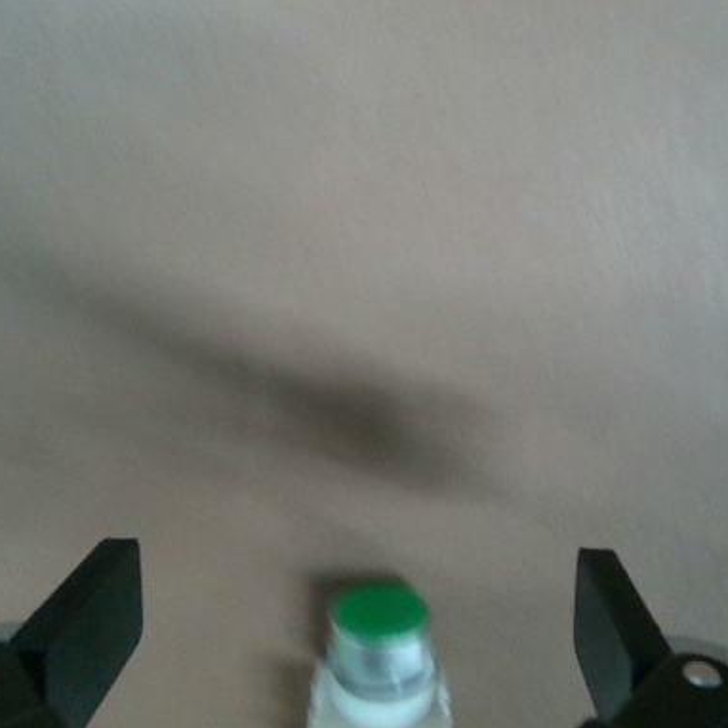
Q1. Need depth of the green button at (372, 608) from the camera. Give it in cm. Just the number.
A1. 19.6

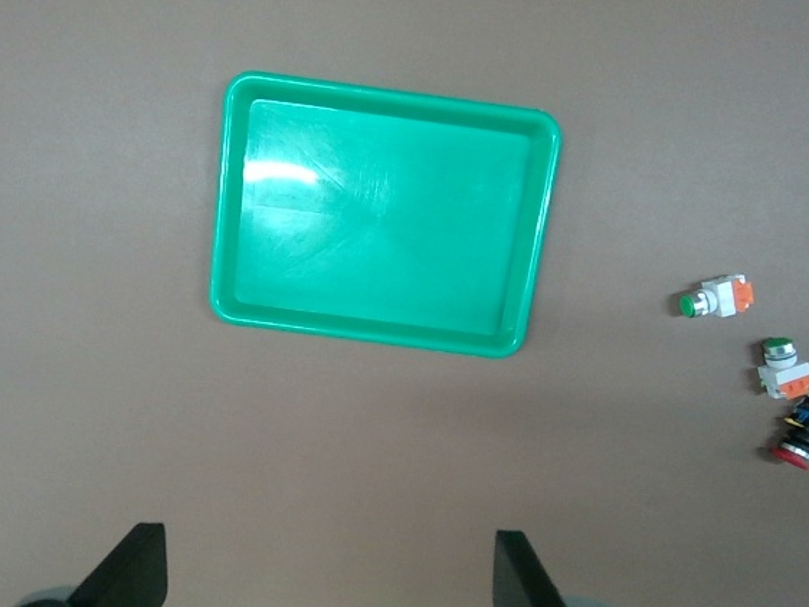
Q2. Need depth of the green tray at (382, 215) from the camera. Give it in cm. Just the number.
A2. 59.2

